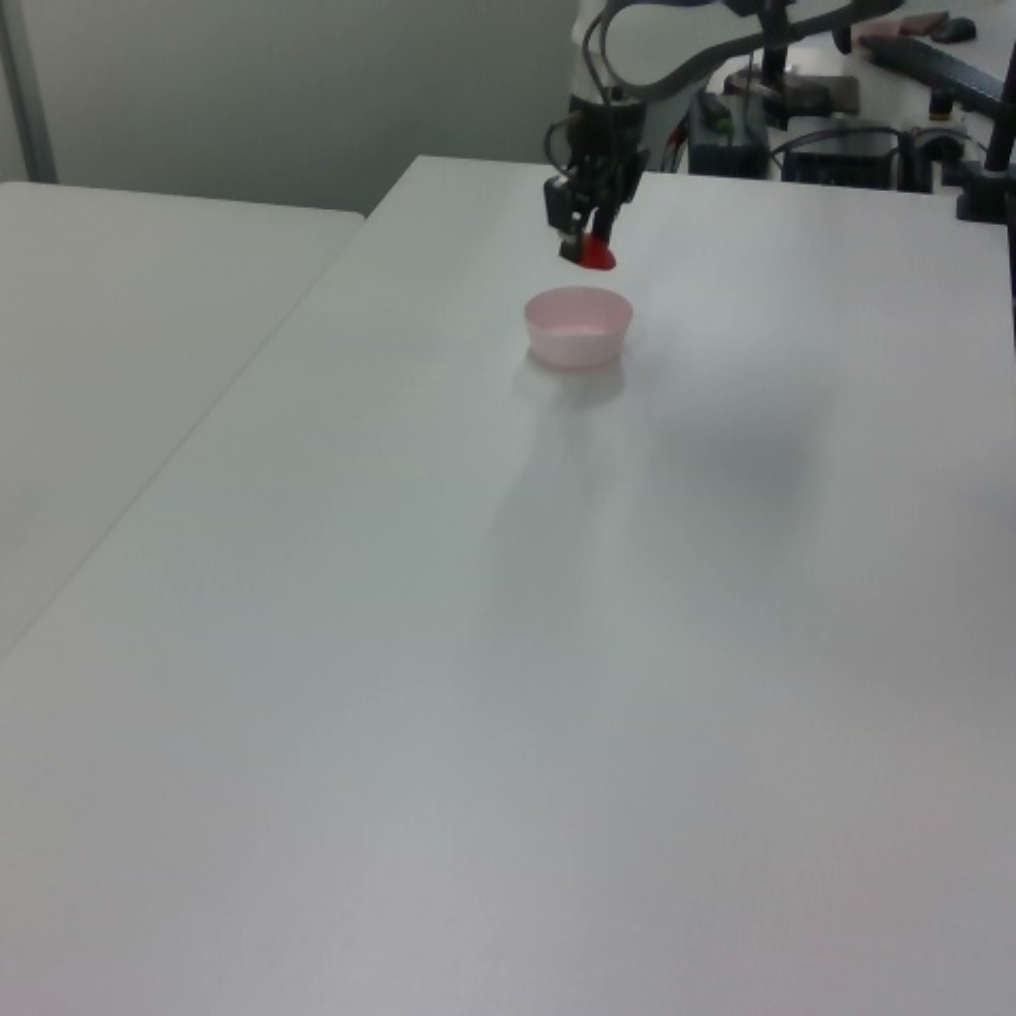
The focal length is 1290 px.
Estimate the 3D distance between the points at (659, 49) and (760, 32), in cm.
8.2
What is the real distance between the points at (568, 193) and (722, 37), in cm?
26.2
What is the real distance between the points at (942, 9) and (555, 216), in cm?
42.4
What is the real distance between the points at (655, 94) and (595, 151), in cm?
16.4
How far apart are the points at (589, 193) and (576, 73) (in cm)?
12.7
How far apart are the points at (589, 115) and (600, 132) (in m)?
0.02
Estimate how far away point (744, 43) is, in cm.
103.1
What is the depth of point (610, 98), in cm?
122.1
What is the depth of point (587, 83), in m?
1.22
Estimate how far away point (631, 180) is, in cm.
135.0
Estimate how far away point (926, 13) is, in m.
0.98
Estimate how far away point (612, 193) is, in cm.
133.6
